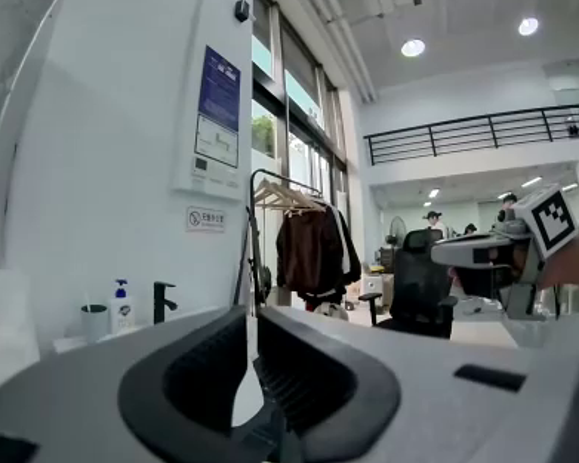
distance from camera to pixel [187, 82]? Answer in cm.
82.2
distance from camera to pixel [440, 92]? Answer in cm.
428.2
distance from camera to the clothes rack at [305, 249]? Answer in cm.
179.7
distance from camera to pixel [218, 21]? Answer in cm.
95.0
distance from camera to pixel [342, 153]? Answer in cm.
440.3
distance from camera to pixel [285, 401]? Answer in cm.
9.0
